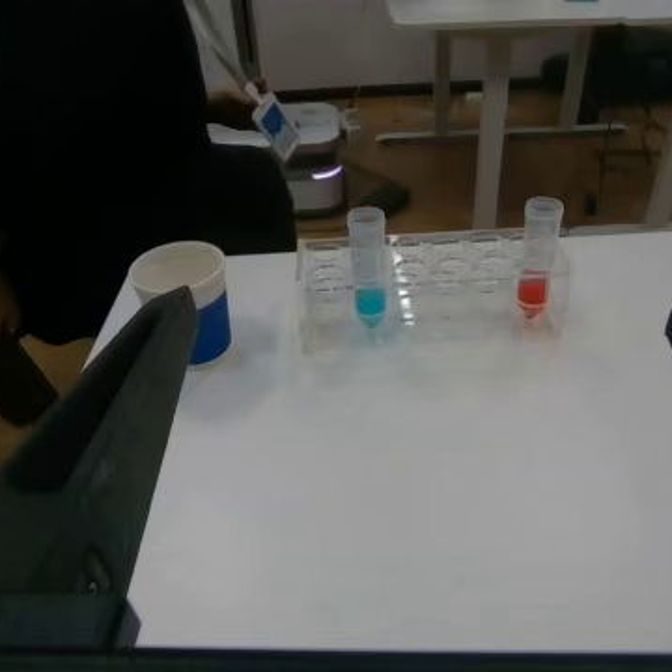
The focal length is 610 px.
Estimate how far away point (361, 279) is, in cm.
51.3
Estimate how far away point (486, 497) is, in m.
0.42
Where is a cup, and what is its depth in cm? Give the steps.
Location: (180, 264)
Edge pixels: (158, 247), (231, 339)
Size in pixels = √((231 - 158)² + (339 - 247)²) = 117 px
Physical size ≈ 9.8 cm
Distance from the camera = focal length · physical size / size in pixels = 610 · 9.8 / 117 = 51.1 cm
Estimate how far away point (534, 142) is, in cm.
272.9
